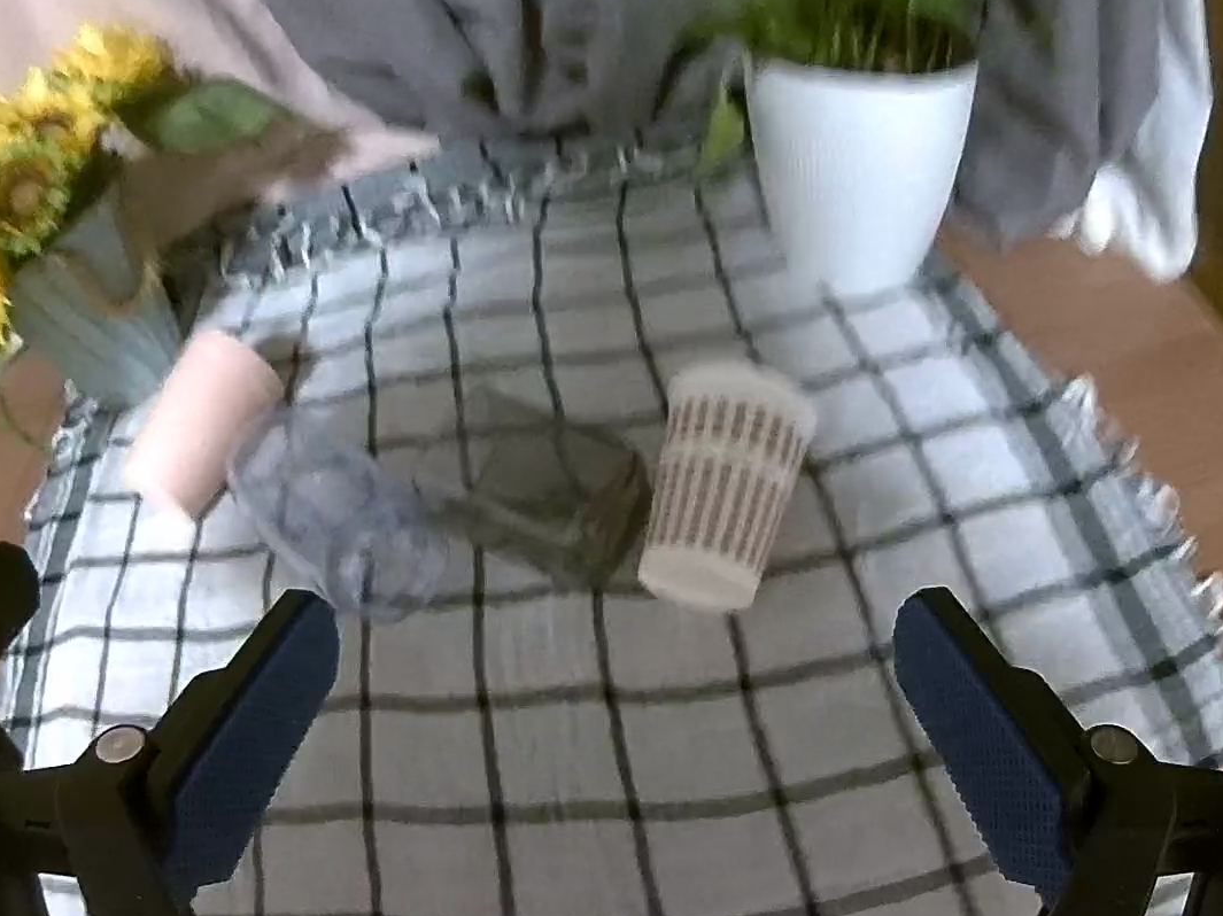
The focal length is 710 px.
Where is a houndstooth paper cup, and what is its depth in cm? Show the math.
Pixel: (740, 428)
Endpoints: (708, 609), (748, 366)
Apparent span = sqrt((748 - 708)^2 + (609 - 366)^2) = 246 px
Actual span ≈ 10.7 cm
Depth = focal length * actual span / apparent span = 710 * 10.7 / 246 = 30.9 cm
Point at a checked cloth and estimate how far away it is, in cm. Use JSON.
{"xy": [612, 843], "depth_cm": 24.2}
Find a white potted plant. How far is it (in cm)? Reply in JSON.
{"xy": [854, 29], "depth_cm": 34.9}
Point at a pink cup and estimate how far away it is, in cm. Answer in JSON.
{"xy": [216, 391], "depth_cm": 37.5}
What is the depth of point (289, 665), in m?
0.092
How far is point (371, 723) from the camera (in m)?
0.288
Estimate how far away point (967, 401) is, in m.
0.360
